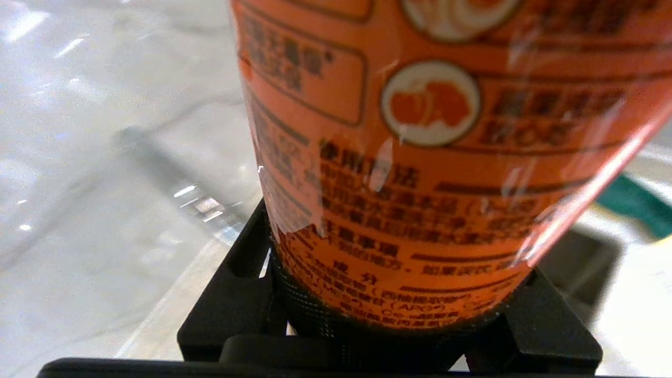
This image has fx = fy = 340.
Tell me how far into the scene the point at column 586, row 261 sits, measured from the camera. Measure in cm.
The estimated depth of the point at column 586, row 261 from the camera is 44.6 cm.
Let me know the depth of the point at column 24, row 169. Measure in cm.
Looking through the camera, the point at column 24, row 169 is about 34.8 cm away.
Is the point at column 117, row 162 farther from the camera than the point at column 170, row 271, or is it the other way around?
In terms of distance to the camera, between the point at column 117, row 162 and the point at column 170, row 271 the larger belongs to the point at column 170, row 271.
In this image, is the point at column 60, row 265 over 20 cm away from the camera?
Yes.
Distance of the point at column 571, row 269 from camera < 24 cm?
No.
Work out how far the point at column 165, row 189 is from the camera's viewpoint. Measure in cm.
The z-distance from the camera to the point at column 165, row 189 is 45.8 cm.
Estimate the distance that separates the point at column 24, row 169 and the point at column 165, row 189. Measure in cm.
Going straight from the point at column 24, row 169 to the point at column 165, row 189 covers 14.4 cm.
